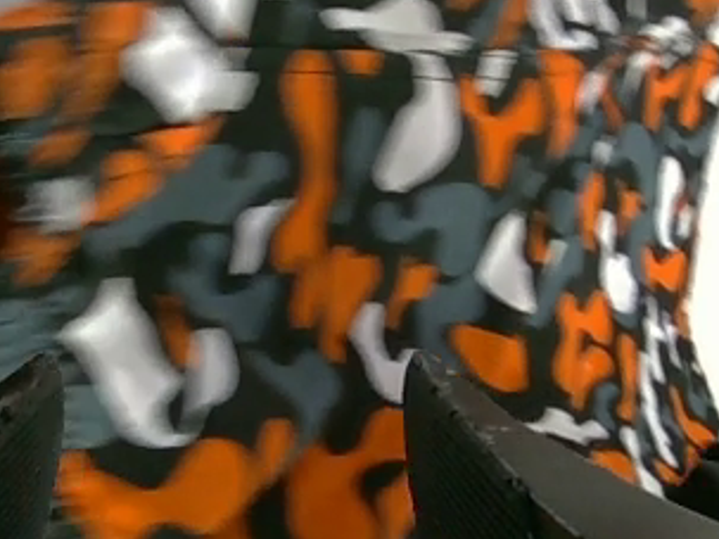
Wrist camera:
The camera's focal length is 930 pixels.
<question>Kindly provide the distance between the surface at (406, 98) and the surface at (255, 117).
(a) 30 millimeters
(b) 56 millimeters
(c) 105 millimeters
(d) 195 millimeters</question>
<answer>b</answer>
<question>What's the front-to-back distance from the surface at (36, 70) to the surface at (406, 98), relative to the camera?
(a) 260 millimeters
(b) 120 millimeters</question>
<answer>b</answer>
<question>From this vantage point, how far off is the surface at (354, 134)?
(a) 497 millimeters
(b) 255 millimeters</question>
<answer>b</answer>
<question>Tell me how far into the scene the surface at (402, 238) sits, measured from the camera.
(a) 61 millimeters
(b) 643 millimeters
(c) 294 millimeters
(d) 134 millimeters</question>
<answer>c</answer>
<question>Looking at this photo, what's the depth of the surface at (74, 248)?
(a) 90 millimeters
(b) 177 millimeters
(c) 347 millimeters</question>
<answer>b</answer>
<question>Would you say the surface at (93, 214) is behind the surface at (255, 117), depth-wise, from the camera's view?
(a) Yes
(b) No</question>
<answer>b</answer>
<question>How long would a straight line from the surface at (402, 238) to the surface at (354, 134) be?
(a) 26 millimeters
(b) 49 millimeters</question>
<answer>b</answer>
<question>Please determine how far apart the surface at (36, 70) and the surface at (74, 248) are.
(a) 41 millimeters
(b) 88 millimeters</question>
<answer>a</answer>
